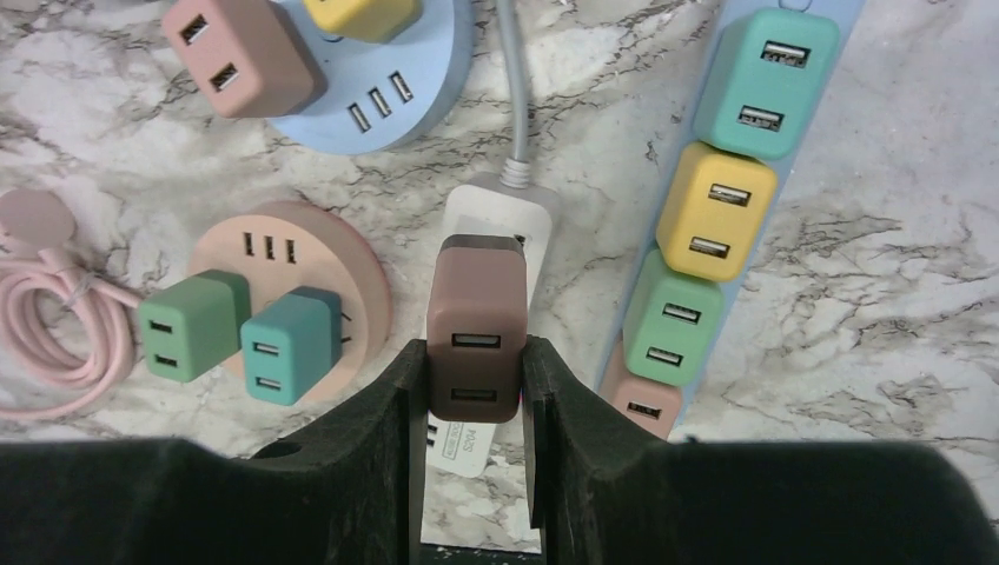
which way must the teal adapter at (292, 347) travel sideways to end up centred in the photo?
Right
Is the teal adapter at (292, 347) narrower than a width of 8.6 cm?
Yep
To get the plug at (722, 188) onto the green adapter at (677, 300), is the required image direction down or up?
Down
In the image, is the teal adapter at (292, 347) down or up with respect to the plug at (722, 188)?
Down
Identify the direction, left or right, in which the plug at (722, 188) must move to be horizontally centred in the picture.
Left
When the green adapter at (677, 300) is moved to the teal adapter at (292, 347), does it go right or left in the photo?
Left
